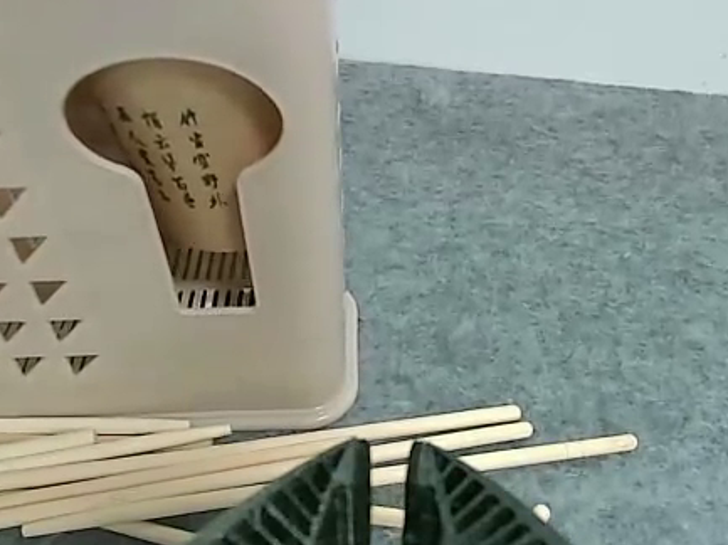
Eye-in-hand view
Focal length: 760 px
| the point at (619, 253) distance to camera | 32 centimeters |
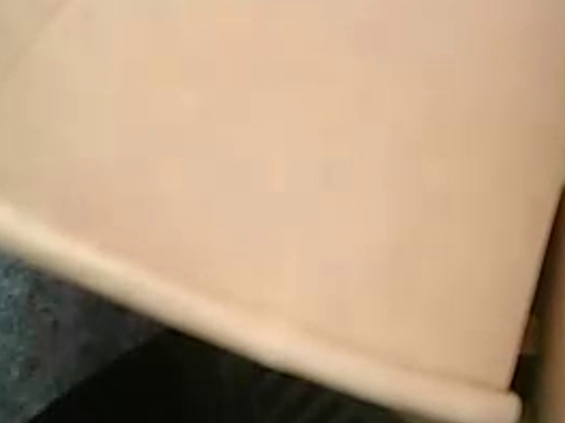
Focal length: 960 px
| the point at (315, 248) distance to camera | 7 centimeters |
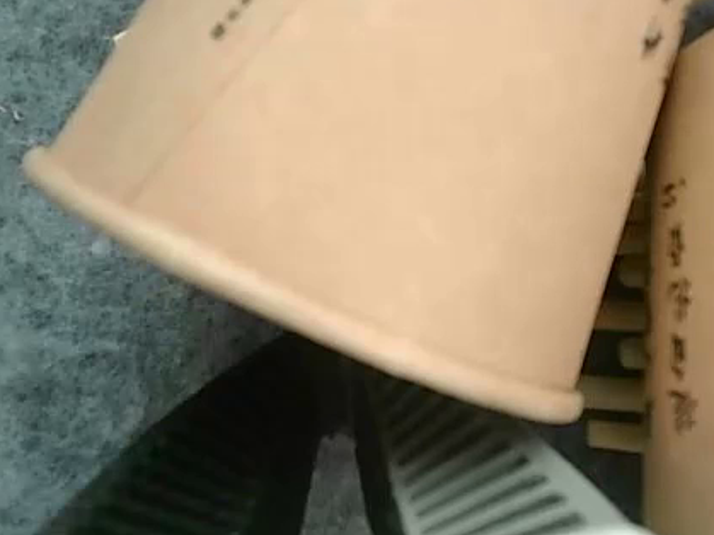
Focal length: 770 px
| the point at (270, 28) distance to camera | 7 centimeters |
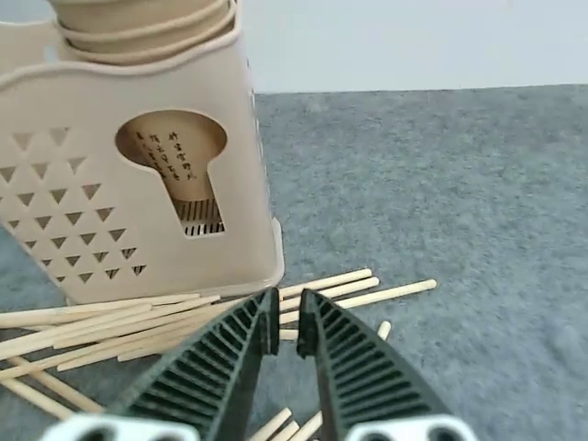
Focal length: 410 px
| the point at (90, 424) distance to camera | 7 centimeters |
